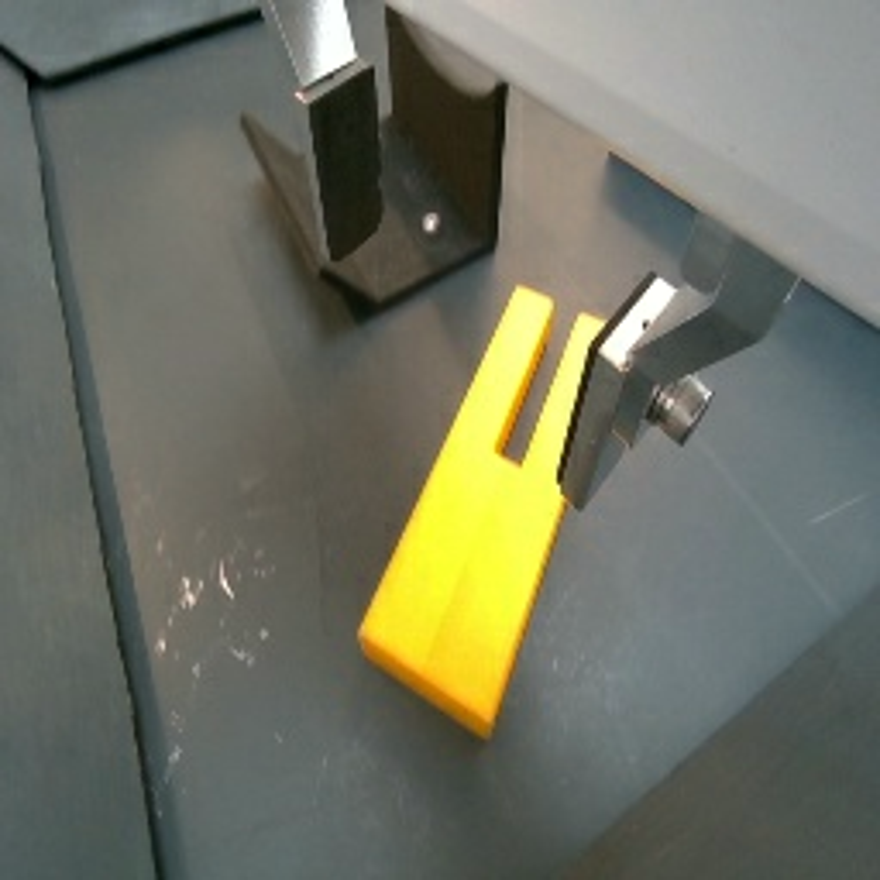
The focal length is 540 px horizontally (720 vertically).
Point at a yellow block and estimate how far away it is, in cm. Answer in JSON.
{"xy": [448, 620], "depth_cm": 19.2}
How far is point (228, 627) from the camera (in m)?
0.21
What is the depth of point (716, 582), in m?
0.22
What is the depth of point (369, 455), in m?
0.25
